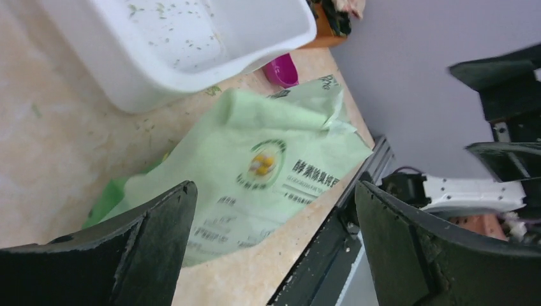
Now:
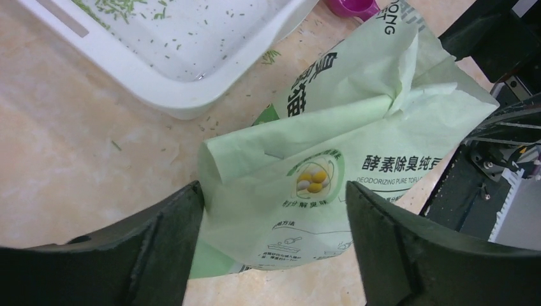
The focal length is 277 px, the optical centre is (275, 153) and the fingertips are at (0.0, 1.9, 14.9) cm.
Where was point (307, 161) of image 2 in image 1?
[266, 144]
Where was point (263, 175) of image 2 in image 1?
[243, 137]
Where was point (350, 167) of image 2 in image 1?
[287, 164]
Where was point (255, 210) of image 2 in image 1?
[219, 171]
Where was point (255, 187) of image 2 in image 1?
[233, 146]
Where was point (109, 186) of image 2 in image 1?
[10, 149]
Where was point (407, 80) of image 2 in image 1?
[337, 110]
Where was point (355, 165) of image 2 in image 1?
[290, 163]
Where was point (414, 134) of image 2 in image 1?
[327, 154]
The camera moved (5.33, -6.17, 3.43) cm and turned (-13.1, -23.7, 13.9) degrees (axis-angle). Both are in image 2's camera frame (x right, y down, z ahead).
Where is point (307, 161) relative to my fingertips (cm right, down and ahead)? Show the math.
Match in image 1: (266, 144)
Lens distortion: small
Corrected for the turn = (266, 144) rotated by (13.1, 23.7, -13.9) degrees = (377, 63)
Disparity in y = 63 - 161 = -98 px
Pixels from centre = 63 - 153 = -90 px
Depth = (focal length × move down - pixels from centre × move ahead) / disparity = (277 × (-6.17) - (-90) × 3.43) / (-98) = (-1709.09 - (-308.7)) / (-98) = -1400.39 / (-98) = 14.3 cm
Right of the camera = (x - centre x) × depth / focal length = (307 - 275) × 14.3 / 277 = 1.7 cm
Down from the camera = (y - centre y) × depth / focal length = (161 - 153) × 14.3 / 277 = 0.4 cm
Offset = (right, down, depth) - fingertips = (1.7, 0.4, 14.3) - (0.0, 1.9, 14.9) = (1.7, -1.5, -0.6) cm
Between the fingers? maybe
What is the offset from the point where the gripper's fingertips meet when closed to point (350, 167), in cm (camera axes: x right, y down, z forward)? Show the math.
Match in image 1: (287, 164)
Lens distortion: small
Corrected for the turn = (287, 164) rotated by (13.1, 23.7, -13.9) degrees = (406, 78)
Disparity in y = 78 - 167 = -89 px
Pixels from centre = 78 - 153 = -75 px
Depth = (focal length × move down - pixels from centre × move ahead) / disparity = (277 × (-6.17) - (-75) × 3.43) / (-89) = (-1709.09 - (-257.25)) / (-89) = -1451.84 / (-89) = 16.3 cm
Right of the camera = (x - centre x) × depth / focal length = (350 - 275) × 16.3 / 277 = 4.4 cm
Down from the camera = (y - centre y) × depth / focal length = (167 - 153) × 16.3 / 277 = 0.8 cm
Offset = (right, down, depth) - fingertips = (4.4, 0.8, 16.3) - (0.0, 1.9, 14.9) = (4.4, -1.1, 1.4) cm
Between the fingers? no
